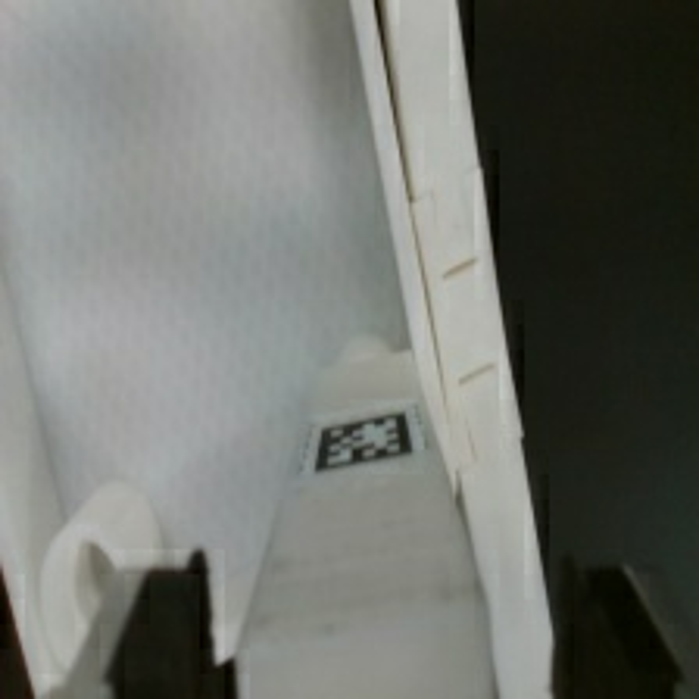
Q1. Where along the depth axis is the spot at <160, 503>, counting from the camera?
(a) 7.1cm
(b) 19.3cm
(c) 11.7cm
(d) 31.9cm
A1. b

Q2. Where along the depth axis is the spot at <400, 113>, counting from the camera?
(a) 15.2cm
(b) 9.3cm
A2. a

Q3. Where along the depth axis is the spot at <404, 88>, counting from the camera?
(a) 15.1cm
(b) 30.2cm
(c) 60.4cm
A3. a

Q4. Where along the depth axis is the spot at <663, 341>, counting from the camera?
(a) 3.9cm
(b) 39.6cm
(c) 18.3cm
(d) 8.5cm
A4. c

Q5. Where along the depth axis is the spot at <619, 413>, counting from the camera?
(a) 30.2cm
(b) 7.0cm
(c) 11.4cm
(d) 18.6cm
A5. d

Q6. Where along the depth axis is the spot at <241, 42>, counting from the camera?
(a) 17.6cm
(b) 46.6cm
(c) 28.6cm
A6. a

